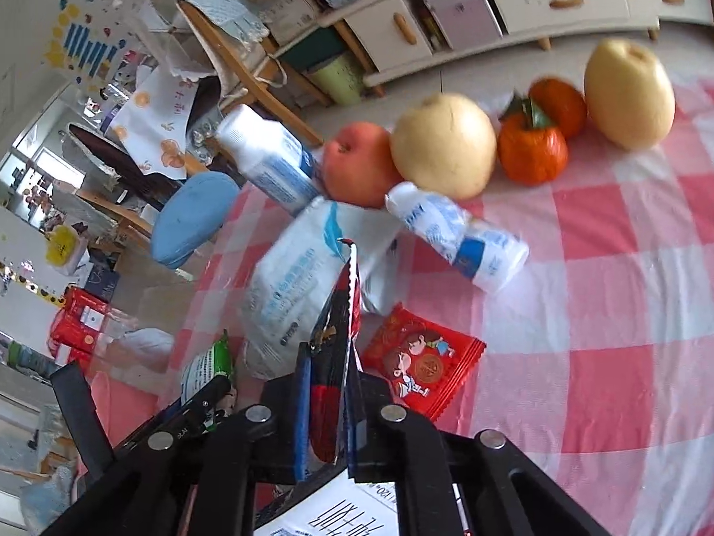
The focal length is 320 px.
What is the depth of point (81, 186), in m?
1.331
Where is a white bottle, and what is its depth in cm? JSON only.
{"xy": [268, 154], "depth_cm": 24.8}
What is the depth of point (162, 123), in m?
1.115
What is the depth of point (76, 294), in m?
2.380
